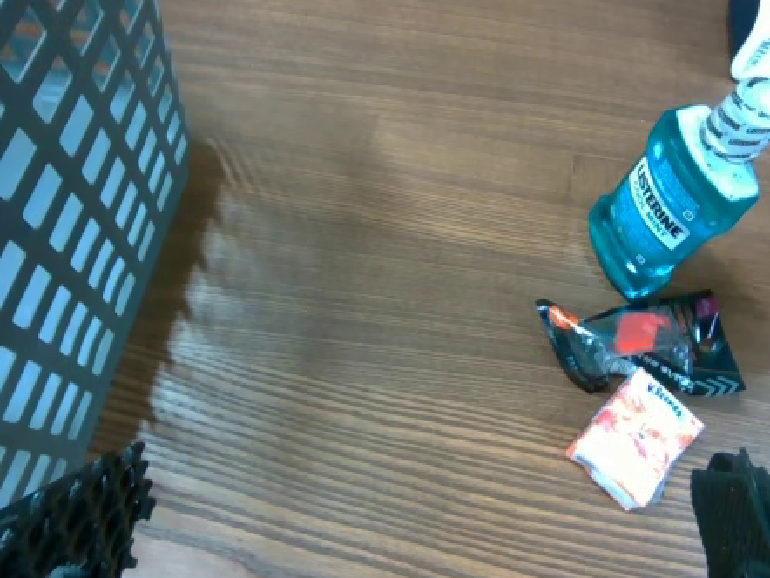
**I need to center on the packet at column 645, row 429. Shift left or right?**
right

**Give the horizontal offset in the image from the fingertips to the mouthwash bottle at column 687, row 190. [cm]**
15.0 to the right

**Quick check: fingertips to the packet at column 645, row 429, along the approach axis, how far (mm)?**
203

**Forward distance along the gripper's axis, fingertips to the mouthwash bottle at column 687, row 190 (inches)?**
9.3

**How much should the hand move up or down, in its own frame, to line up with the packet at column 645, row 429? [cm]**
16.0 down

